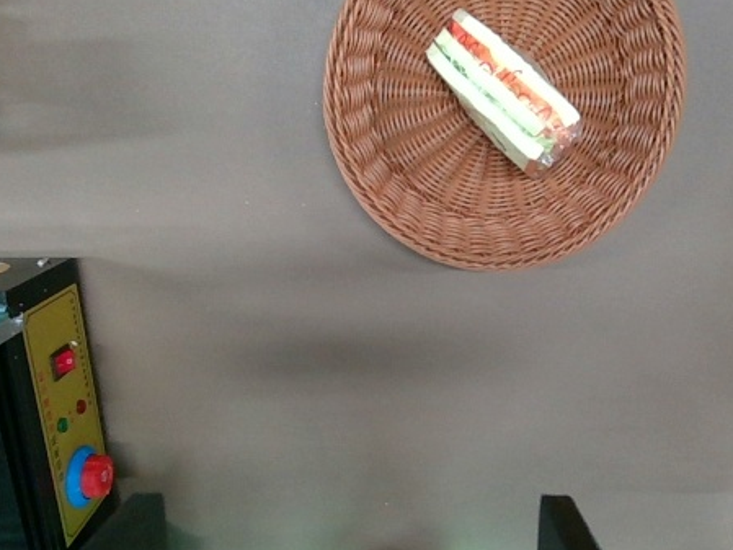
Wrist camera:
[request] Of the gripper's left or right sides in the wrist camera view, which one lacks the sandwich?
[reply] left
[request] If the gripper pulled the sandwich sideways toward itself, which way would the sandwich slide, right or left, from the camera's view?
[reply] left
